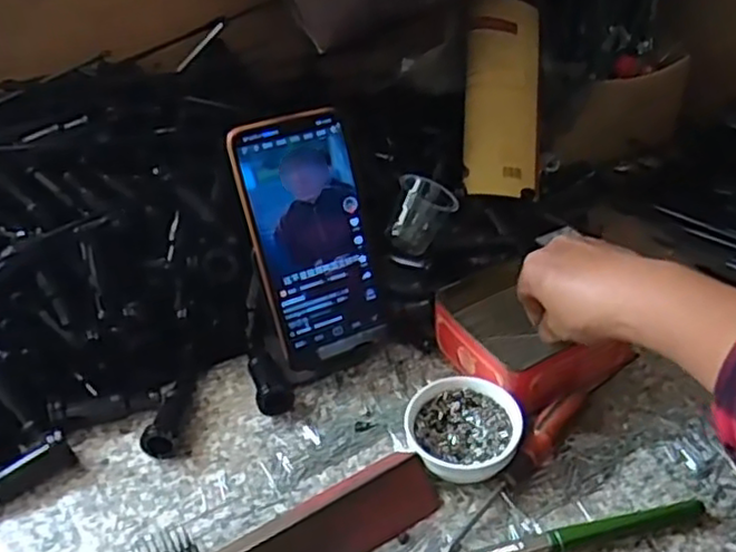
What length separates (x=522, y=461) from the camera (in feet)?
1.43

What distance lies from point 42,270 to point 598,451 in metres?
0.39

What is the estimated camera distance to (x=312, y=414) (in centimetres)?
49.9

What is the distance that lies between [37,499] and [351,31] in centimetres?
40.8

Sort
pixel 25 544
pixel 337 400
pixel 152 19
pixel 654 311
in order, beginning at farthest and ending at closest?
1. pixel 152 19
2. pixel 337 400
3. pixel 25 544
4. pixel 654 311

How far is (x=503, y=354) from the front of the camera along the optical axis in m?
0.52

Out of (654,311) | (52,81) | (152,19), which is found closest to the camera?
(654,311)

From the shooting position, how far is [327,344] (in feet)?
1.68

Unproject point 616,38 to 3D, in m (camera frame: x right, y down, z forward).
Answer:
(0.255, -0.244, 0.711)

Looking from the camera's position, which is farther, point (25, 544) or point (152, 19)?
point (152, 19)

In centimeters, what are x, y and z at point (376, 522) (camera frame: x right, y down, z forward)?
(0.6, 13.9, 40.9)

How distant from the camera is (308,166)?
18.70 inches

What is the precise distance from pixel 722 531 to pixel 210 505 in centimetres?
30.6

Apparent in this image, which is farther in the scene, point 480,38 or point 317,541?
point 480,38

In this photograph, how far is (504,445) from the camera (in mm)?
437

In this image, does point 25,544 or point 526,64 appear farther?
point 526,64

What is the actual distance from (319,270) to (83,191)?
0.19 m

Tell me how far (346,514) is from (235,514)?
75 mm

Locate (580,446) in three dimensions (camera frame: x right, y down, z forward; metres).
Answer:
(0.139, 0.111, 0.457)

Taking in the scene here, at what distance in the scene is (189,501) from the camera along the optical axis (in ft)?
1.48

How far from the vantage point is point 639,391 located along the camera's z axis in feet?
1.63

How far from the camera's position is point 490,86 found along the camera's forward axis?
0.71 metres

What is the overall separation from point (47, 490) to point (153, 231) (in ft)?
0.61
